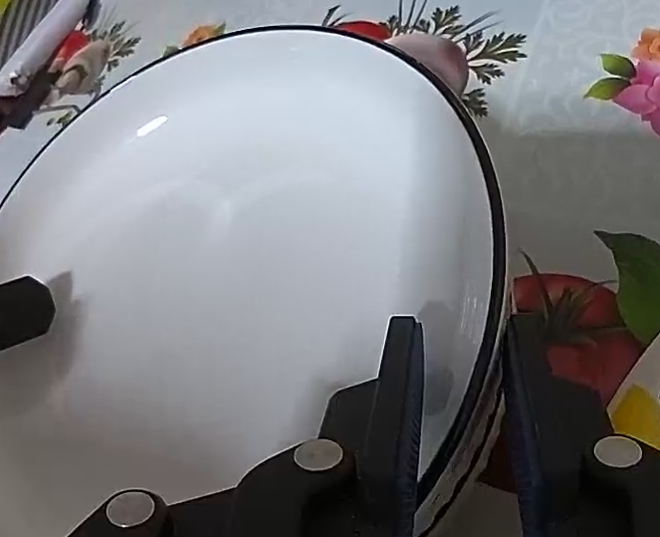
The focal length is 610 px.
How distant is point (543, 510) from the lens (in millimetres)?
73

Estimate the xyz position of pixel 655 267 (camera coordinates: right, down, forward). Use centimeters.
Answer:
(9.6, 0.2, 16.4)

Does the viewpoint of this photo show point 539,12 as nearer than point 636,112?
No

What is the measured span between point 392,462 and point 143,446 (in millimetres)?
116

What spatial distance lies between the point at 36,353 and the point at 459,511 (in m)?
0.14

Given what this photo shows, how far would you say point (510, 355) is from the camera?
0.345ft

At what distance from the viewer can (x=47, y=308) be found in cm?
18.4

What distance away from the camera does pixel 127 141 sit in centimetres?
20.4

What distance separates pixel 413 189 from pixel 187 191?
3.26 inches

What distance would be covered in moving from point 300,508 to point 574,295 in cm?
12.6

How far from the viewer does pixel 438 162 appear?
0.492 feet

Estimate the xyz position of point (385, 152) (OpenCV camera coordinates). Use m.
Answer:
(0.015, -0.032, 0.167)

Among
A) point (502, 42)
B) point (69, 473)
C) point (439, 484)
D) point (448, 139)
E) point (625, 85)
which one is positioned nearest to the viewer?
point (439, 484)

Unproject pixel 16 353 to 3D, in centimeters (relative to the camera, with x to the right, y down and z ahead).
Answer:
(-10.7, 3.1, 18.8)

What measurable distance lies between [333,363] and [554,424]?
80mm

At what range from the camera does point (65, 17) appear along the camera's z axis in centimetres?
46.4

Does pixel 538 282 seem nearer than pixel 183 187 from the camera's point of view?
Yes

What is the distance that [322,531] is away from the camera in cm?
7.5

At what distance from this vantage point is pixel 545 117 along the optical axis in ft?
0.68

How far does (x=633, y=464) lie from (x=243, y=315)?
126 millimetres

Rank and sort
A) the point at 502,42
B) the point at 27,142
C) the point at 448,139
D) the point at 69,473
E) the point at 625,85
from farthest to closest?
the point at 27,142, the point at 502,42, the point at 625,85, the point at 69,473, the point at 448,139

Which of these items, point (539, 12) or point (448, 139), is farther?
point (539, 12)

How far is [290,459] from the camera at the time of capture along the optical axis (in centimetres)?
8.4
